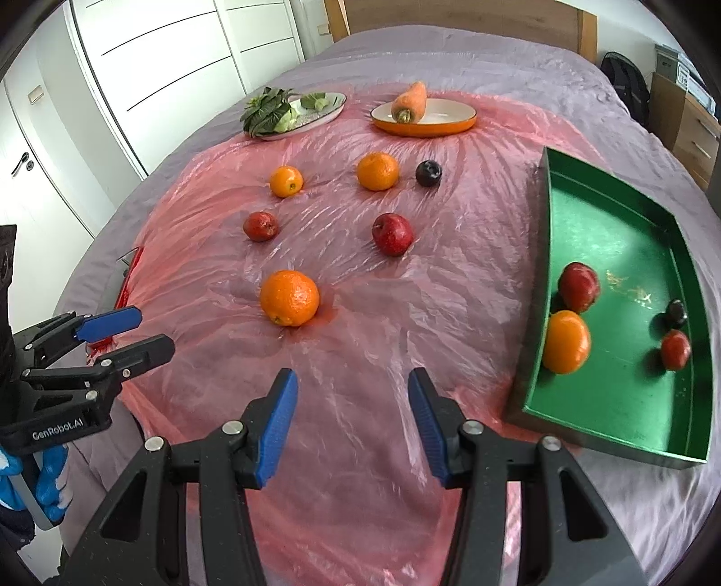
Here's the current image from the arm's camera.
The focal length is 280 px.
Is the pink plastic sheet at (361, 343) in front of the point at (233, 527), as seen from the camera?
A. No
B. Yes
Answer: A
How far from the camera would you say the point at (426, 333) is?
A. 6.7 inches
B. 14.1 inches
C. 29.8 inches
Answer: A
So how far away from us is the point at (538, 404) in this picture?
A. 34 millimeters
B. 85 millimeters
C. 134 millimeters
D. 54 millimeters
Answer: C
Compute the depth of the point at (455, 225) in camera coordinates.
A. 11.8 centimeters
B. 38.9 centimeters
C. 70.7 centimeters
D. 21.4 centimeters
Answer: D
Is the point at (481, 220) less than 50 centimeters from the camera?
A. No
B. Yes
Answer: B
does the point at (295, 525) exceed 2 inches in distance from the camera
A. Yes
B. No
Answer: A
